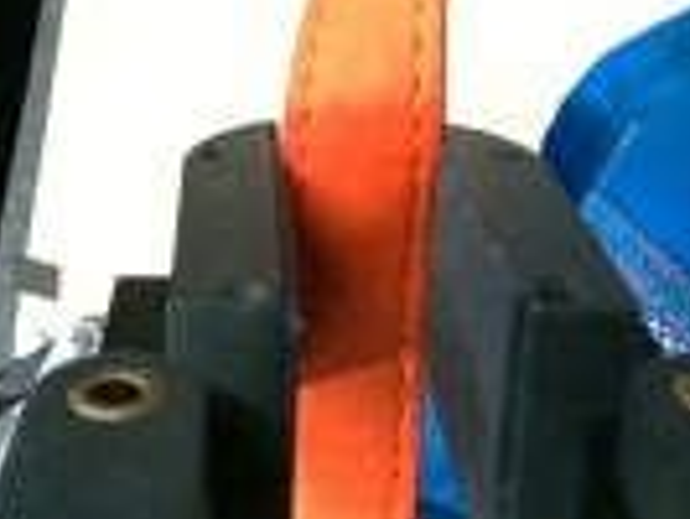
camera depth of the orange strap: 10.8 cm
